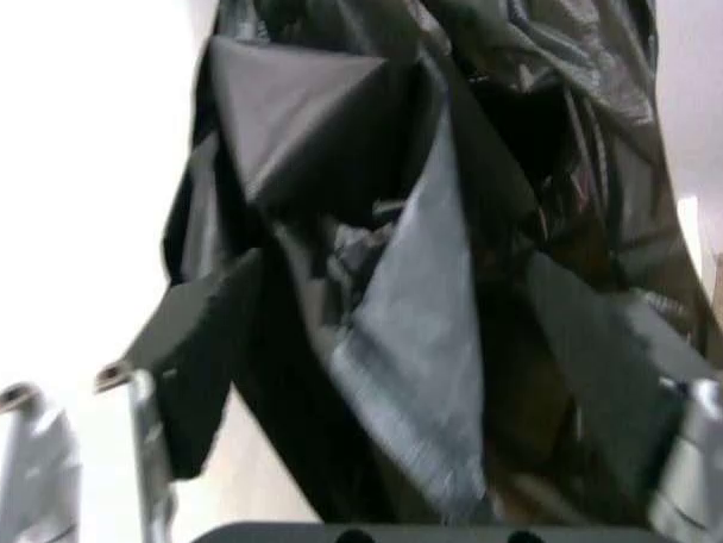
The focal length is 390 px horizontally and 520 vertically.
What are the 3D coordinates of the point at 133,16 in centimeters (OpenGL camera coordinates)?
(-12.9, 10.9, -21.7)

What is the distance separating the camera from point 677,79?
1.865 feet

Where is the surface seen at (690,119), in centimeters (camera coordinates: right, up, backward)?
(50.0, 17.3, -58.5)

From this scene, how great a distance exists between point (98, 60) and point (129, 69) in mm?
14

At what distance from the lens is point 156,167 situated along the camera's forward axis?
216 mm

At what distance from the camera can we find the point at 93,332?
0.189m

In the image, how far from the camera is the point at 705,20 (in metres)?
0.527

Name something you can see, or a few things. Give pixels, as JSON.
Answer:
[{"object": "hanging folds", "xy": [397, 280]}]

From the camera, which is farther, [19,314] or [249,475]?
[249,475]

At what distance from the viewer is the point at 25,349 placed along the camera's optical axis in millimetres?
173

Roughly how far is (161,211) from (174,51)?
0.074m

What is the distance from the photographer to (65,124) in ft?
0.628

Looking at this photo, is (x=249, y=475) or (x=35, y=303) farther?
(x=249, y=475)

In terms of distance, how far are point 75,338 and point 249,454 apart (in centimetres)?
10.3

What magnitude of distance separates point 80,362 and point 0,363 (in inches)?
1.11

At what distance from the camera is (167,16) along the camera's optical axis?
22.8 cm

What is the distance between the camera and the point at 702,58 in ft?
1.792

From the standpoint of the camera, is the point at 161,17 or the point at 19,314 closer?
the point at 19,314
